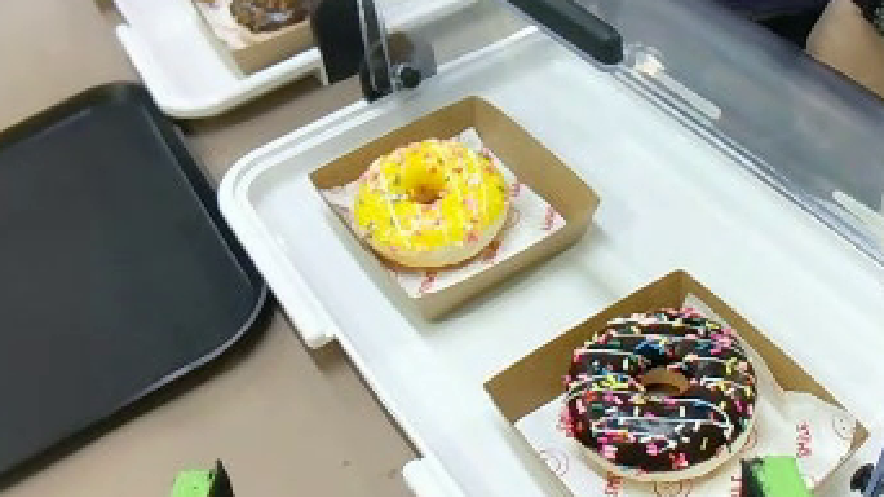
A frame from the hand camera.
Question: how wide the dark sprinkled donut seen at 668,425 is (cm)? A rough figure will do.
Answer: 9 centimeters

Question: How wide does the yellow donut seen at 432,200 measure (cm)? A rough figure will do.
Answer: 9 centimeters

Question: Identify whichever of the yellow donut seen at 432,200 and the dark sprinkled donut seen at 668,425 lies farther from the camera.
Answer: The yellow donut

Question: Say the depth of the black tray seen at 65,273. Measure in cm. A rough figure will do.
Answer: 58 centimeters

